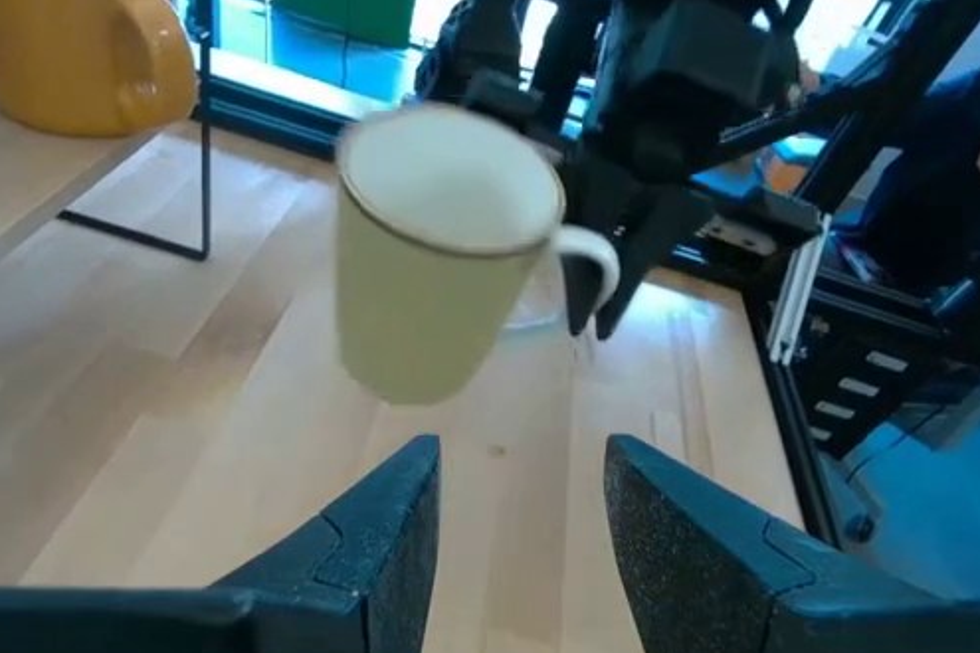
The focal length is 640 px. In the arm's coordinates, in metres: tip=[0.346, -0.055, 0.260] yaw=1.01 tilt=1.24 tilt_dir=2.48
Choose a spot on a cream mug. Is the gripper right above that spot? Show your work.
Cream mug: pixel (448, 190)
Spot straight below the gripper: below the image
Gap right in the image ≈ -0.010 m
Gap up in the image ≈ 0.133 m
Image right, in the arm's axes = (cos(yaw), sin(yaw)) = (cos(1.01), sin(1.01)) = (0.532, 0.847)
Image up, in the arm's axes = (-sin(yaw), cos(yaw)) = (-0.847, 0.532)
Move = gap right × image right + gap up × image up = -0.010 × (0.532, 0.847) + 0.133 × (-0.847, 0.532) = (-0.118, 0.062) m
Goal = tip + move = (0.346, -0.055) + (-0.118, 0.062) = (0.228, 0.007) m
Length of the move = √((-0.118)² + 0.062²) = 0.133 m
Lined up (within 0.02 m)? 0.133 ≥ 0.02, so no
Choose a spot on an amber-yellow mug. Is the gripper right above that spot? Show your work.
Amber-yellow mug: pixel (80, 44)
Spot straight below the gripper: below the image
Gap right in the image ≈ -0.194 m
Gap up in the image ≈ 0.267 m
Image right, in the arm's axes = (cos(yaw), sin(yaw)) = (cos(1.01), sin(1.01)) = (0.532, 0.847)
Image up, in the arm's axes = (-sin(yaw), cos(yaw)) = (-0.847, 0.532)
Move = gap right × image right + gap up × image up = -0.194 × (0.532, 0.847) + 0.267 × (-0.847, 0.532) = (-0.329, -0.022) m
Goal = tip + move = (0.346, -0.055) + (-0.329, -0.022) = (0.017, -0.077) m
Length of the move = √((-0.329)² + (-0.022)²) = 0.330 m
Lined up (within 0.02 m)? 0.330 ≥ 0.02, so no
